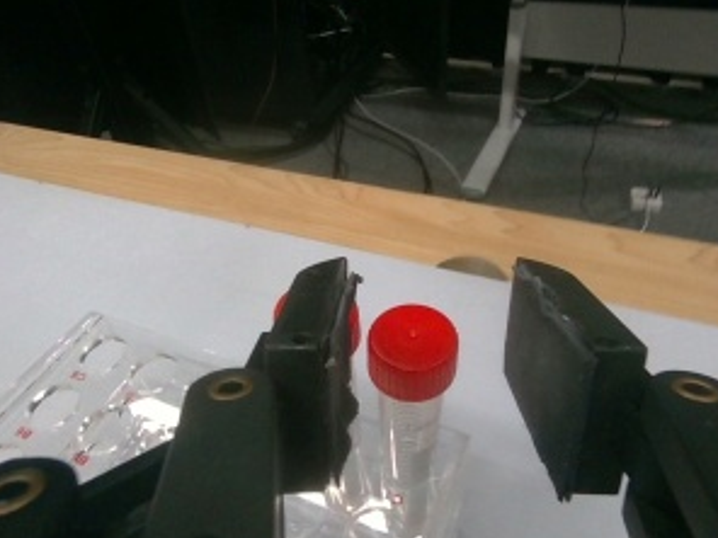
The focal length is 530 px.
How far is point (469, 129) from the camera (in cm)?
171.6
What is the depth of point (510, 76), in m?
1.513
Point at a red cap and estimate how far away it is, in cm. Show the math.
Position in the image: (411, 335)
Opposite edges: (413, 306), (413, 401)
Apparent span = 401 − 306 = 95 px
Actual span ≈ 2.2 cm
Depth = focal length × actual span / apparent span = 530 × 2.2 / 95 = 12.3 cm
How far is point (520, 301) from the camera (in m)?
0.097
